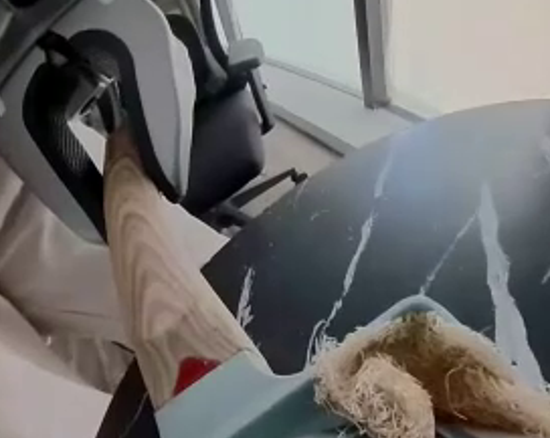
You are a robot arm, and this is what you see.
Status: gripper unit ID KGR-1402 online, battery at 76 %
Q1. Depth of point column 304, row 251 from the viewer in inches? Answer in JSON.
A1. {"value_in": 6.7}

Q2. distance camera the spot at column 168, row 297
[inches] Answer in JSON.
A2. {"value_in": 4.5}

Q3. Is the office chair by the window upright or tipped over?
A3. upright

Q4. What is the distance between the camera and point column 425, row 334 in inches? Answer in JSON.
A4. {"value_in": 3.6}

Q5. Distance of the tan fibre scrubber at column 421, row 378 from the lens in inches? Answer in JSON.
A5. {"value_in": 3.4}

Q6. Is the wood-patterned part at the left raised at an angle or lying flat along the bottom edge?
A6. raised at an angle

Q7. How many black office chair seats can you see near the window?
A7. There is one black seat near the window.

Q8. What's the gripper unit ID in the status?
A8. KGR-1402

